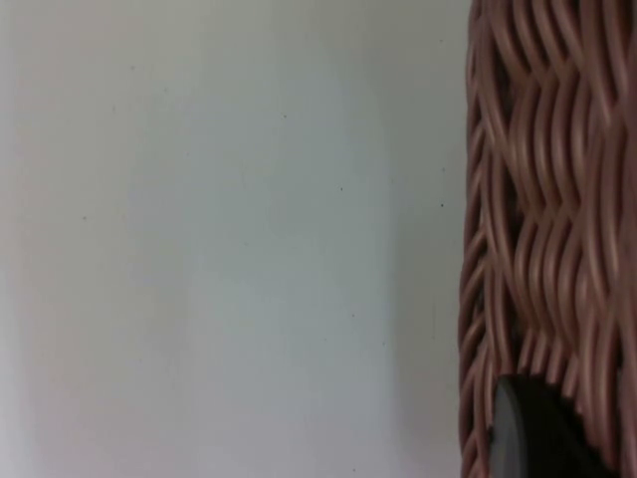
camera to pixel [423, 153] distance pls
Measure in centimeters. 29.2 cm
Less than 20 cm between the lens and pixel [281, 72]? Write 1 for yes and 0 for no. 0
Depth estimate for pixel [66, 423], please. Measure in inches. 9.1 in
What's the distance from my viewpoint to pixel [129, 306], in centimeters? 23.9 cm
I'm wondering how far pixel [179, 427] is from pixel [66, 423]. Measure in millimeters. 43 mm
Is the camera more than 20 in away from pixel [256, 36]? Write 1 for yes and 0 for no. 0
